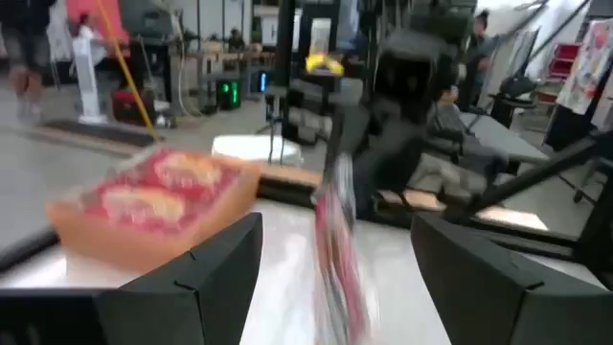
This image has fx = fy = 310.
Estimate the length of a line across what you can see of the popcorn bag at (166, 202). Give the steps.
Actual size: about 27.3 cm
Edge pixels: (72, 250), (247, 162)
Apparent size = sqrt((247 - 72)^2 + (250 - 162)^2) = 196 px
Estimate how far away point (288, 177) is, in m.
0.64
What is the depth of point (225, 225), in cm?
44.6
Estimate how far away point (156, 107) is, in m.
3.77
